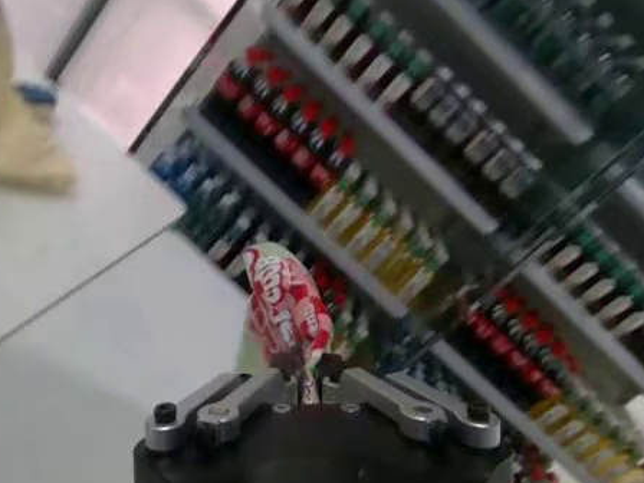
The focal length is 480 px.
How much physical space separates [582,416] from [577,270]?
47.1 cm

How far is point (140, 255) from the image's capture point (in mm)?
504

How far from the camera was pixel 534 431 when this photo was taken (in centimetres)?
154.0

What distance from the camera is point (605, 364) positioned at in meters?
1.848

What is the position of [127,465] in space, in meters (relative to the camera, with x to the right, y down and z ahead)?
(-0.137, 0.157, 0.318)

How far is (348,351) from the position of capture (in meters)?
1.510

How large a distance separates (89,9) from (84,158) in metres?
1.732

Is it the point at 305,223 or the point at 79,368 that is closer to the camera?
the point at 79,368

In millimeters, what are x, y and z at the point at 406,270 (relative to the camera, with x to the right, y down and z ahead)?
(248, 89, 1455)

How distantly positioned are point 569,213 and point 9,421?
1.290 metres

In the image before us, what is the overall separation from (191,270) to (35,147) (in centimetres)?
21.7

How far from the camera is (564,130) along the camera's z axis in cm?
136.4

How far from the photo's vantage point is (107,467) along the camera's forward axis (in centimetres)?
30.6

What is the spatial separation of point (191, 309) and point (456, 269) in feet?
3.454

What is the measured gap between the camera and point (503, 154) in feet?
4.543

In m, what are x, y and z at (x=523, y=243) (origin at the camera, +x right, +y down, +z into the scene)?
(0.526, 0.006, 1.295)

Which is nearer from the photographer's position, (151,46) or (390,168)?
(390,168)

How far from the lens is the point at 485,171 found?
1.401 metres

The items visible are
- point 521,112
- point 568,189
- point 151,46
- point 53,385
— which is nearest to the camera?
point 53,385

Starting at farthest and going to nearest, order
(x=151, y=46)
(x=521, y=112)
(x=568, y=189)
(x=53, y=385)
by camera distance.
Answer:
(x=151, y=46) → (x=521, y=112) → (x=568, y=189) → (x=53, y=385)

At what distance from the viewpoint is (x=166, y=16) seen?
1.963 meters

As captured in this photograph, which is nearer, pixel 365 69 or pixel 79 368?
pixel 79 368

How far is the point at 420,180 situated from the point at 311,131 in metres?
0.486
